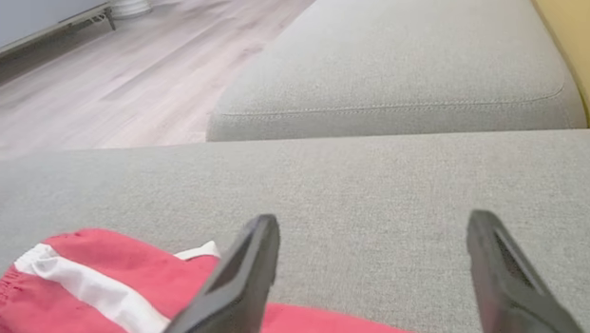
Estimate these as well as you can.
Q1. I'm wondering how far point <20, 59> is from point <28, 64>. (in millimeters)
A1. Looks like 168 mm.

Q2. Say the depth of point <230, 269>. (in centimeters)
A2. About 9.4 cm.

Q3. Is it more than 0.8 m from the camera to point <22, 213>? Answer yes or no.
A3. No

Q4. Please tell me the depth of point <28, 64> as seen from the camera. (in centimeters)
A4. 286.0 cm or so.

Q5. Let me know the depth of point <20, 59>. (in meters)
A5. It's 2.982 m away.

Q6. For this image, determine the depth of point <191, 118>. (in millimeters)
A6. Looks like 1664 mm.

